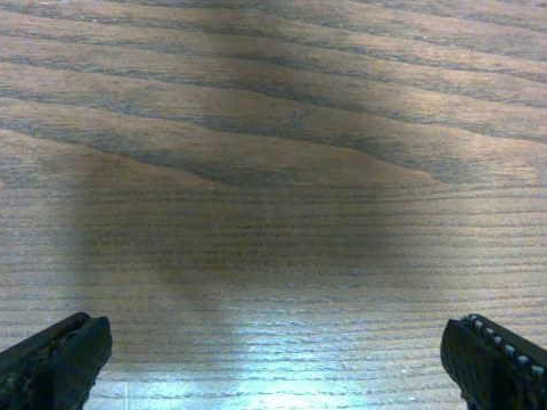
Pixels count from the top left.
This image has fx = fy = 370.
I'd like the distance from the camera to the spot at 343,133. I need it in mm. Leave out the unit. 146
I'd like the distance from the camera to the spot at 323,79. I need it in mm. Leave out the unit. 147
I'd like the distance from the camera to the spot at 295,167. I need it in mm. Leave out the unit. 143
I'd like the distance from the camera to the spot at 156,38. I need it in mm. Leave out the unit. 142
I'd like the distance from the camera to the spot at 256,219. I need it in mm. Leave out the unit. 141
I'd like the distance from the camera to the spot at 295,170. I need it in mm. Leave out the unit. 143
